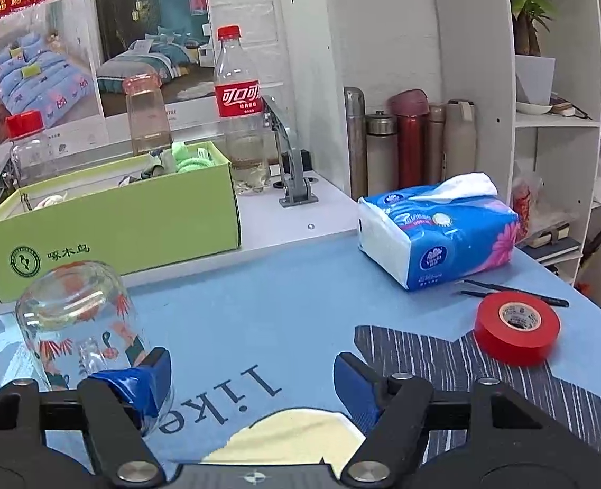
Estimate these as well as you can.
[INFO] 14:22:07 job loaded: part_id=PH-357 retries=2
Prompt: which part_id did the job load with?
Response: The job loaded with part_id PH-357.

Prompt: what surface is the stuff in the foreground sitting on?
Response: a table with a blue printed cover

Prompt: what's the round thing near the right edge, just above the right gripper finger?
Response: It's a roll of red tape.

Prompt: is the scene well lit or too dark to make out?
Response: well lit, fairly even indoor light

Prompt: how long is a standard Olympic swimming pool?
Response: 50 metres

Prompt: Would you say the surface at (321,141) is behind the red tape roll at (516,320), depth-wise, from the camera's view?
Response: yes

